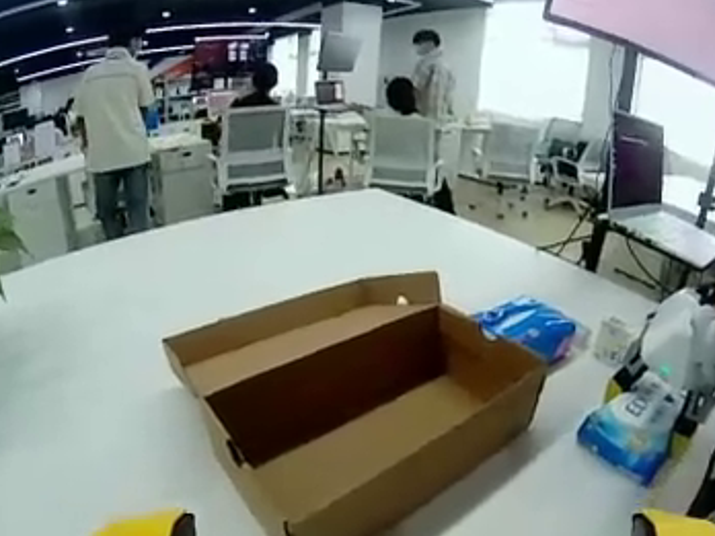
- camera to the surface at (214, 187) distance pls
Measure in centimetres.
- 311.8cm
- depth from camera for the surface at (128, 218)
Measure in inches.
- 101.5in
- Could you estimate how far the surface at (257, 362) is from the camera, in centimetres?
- 49.1cm
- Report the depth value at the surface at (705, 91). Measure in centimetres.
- 300.1cm
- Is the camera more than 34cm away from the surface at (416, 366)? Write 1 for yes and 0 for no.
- 1
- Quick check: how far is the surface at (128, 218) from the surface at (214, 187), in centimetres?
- 74.0cm
